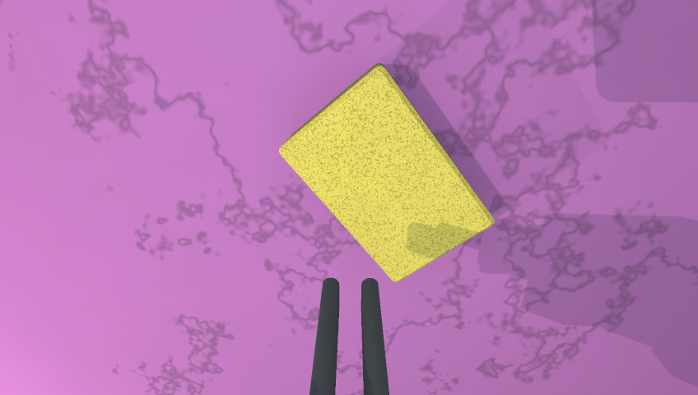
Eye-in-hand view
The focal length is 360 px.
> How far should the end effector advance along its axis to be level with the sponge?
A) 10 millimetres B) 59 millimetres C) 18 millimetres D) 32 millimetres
B
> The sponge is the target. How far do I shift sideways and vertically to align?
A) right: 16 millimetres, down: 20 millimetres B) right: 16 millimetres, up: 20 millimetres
B
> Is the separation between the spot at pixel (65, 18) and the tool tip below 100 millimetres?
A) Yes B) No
B
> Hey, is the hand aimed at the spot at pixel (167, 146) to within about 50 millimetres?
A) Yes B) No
B
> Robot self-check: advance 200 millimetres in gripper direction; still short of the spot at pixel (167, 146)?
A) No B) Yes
A
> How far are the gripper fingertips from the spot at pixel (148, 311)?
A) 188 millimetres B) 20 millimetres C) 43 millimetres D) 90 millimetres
A
